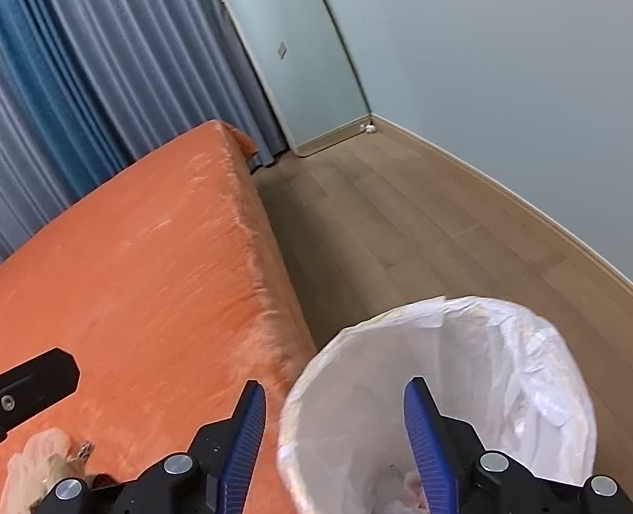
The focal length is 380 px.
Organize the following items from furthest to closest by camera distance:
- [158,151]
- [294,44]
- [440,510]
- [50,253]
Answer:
[294,44]
[158,151]
[50,253]
[440,510]

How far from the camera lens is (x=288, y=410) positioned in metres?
0.306

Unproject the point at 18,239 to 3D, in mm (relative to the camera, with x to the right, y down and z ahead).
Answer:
(-1846, -166, 1847)

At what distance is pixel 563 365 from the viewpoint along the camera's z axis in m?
0.249

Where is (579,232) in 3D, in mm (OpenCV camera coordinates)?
(718, -86, 874)

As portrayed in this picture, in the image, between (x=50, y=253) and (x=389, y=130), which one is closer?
(x=50, y=253)

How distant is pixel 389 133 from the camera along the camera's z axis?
1891 millimetres

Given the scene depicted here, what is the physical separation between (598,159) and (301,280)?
957 mm

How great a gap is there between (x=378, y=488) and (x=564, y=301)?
77.0 cm

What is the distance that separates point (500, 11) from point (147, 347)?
3.501ft

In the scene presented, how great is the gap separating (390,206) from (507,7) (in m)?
0.848

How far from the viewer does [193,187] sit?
91.0 cm

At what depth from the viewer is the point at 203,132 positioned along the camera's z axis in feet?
4.436

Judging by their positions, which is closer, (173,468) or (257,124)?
(173,468)

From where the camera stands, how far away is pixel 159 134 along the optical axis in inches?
73.33

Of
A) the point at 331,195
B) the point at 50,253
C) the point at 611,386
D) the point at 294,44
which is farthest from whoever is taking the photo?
the point at 294,44

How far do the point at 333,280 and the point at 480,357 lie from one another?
87.4 centimetres

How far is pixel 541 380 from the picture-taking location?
26.4cm

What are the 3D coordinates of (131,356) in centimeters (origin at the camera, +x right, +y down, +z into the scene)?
(-27.1, 13.8, 49.8)

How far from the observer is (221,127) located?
136.5 centimetres

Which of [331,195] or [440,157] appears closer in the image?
[440,157]

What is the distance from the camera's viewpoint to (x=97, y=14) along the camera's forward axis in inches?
55.39

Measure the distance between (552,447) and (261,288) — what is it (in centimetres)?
42.8
